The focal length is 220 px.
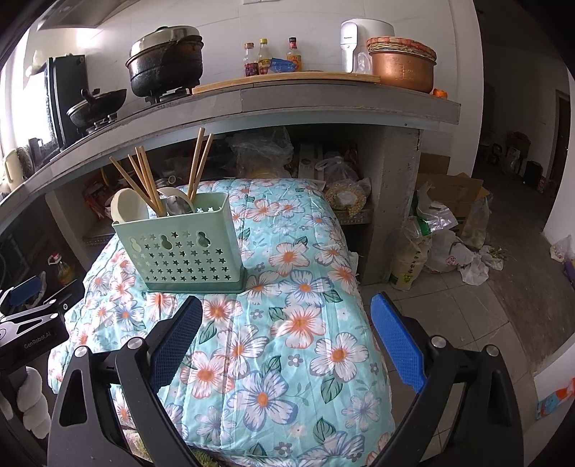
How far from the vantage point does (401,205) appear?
0.670 m

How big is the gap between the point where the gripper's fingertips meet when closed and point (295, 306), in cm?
18.0

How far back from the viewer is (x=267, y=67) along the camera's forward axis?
74.4 cm

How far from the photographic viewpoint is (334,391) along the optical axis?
7.87 inches

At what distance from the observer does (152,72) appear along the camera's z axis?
0.449 metres

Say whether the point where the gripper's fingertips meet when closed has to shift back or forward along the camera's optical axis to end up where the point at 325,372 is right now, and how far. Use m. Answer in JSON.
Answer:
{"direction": "forward", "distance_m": 0.091}

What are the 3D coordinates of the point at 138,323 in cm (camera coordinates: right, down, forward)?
(-23.4, 13.7, 27.8)

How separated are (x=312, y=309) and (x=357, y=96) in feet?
1.556

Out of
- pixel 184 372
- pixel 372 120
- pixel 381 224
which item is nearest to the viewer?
pixel 184 372

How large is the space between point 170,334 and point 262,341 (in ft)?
0.704

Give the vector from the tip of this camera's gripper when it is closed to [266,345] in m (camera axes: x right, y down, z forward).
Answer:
(-0.025, 0.101, 0.126)

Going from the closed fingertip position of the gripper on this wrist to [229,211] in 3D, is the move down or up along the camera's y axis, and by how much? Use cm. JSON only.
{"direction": "up", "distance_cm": 7.2}

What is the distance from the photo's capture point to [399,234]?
0.747m

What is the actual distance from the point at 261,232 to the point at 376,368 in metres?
0.309

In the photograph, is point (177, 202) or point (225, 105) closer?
point (177, 202)

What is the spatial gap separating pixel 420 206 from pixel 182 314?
34.76 inches

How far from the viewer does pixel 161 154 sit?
967 mm

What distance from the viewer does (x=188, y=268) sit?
0.305 m

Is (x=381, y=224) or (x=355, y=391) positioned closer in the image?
(x=355, y=391)

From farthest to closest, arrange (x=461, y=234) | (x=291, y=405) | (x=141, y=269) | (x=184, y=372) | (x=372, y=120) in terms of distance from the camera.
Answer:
1. (x=461, y=234)
2. (x=372, y=120)
3. (x=141, y=269)
4. (x=184, y=372)
5. (x=291, y=405)

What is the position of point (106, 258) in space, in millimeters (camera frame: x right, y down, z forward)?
(-427, 51, 401)

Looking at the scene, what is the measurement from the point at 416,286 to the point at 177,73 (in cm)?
127.2

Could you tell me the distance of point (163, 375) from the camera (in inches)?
2.37

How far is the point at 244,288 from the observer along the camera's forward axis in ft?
1.107

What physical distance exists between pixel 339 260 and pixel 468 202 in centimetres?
102.5

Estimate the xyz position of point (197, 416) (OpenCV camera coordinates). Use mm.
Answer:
(-99, 204, 175)

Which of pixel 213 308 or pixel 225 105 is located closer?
pixel 213 308
